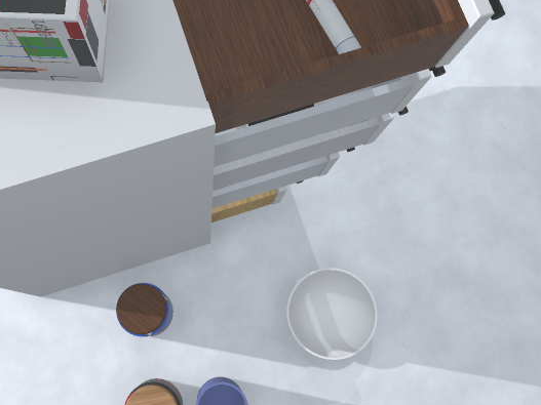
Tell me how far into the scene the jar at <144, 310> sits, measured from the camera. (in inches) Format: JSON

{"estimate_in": 33.2}

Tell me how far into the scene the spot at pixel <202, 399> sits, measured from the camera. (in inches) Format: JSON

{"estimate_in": 37.6}

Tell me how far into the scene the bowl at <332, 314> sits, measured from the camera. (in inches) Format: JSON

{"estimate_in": 39.2}

